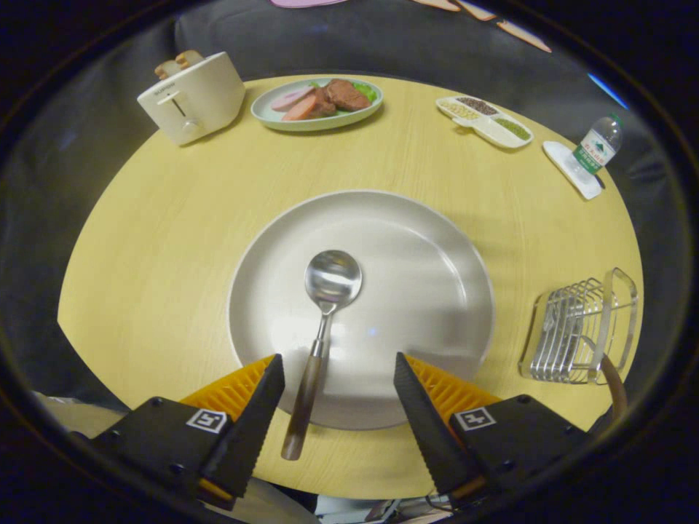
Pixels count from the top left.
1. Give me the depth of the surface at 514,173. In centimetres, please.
It's roughly 25.9 cm from the lens.
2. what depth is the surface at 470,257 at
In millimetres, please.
Its depth is about 188 mm.
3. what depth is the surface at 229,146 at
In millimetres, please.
It's 292 mm away.
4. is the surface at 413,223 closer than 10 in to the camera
yes
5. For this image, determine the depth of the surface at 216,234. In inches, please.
I'd estimate 9.7 in.
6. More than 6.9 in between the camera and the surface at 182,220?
yes
